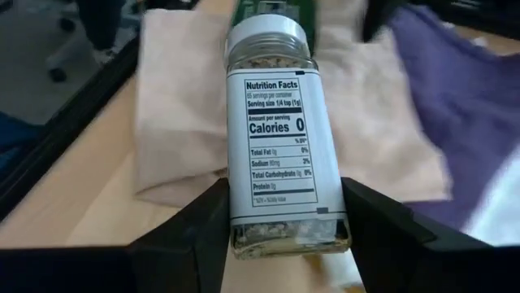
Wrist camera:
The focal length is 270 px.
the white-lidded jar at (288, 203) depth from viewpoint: 8.9 cm
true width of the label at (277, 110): 3.9 cm
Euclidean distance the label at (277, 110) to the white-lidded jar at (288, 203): 3.6 cm
